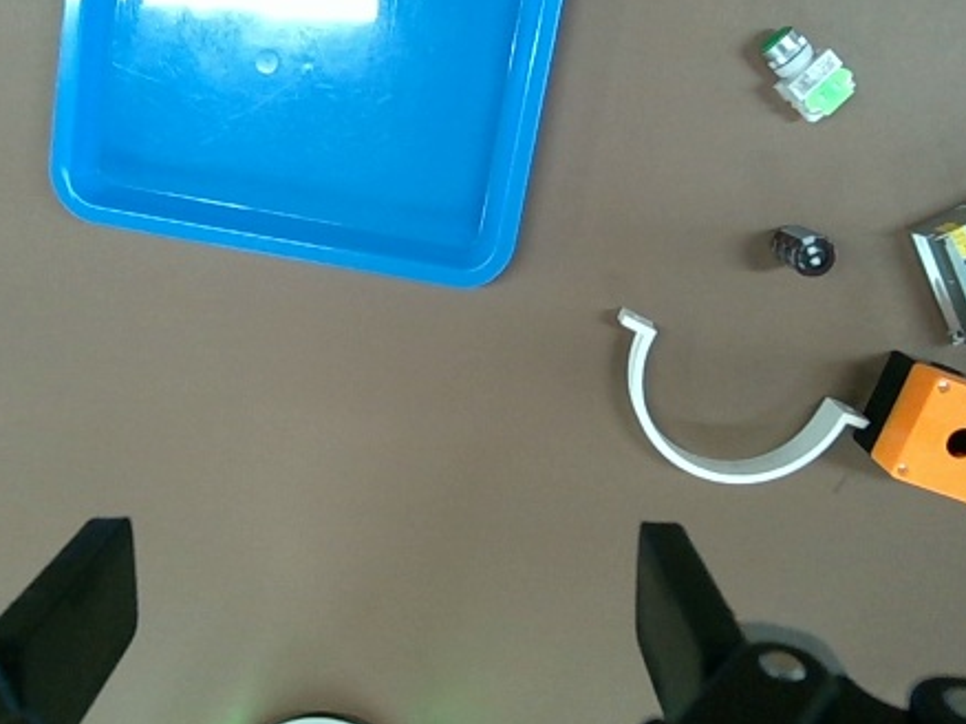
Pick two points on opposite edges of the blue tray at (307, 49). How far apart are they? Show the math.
Physical span ≈ 33.2 cm
Opposite edges: (64, 18), (541, 102)
Span in the image = √((541 - 64)² + (102 - 18)²) = 484 px
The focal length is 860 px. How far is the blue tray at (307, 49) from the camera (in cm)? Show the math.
Depth = focal length · physical span / span in the image = 860 · 33.2 / 484 = 59.0 cm
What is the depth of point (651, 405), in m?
0.648
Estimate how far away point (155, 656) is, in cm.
70.1
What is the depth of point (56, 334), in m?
0.650
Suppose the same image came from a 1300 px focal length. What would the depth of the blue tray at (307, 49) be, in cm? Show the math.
Depth = focal length · physical span / span in the image = 1300 · 33.2 / 484 = 89.2 cm
